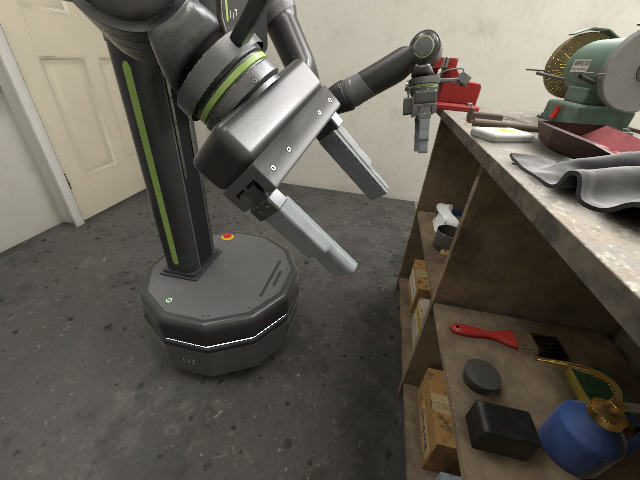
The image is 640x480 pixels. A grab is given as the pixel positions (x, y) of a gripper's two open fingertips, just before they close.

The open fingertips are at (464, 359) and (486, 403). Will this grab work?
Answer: Yes

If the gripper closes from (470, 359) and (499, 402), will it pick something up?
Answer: Yes

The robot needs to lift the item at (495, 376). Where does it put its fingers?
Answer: [[457, 364], [503, 396]]

